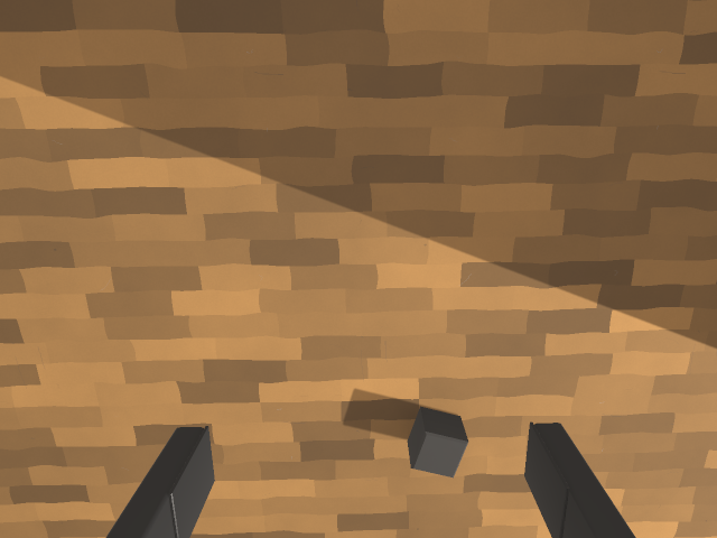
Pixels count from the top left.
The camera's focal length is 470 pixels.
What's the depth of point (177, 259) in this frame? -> 24.9 centimetres
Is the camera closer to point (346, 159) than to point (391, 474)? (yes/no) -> yes
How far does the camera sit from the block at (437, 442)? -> 25.3 centimetres
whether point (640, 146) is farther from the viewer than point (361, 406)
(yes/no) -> no
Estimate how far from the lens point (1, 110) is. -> 22.7 centimetres
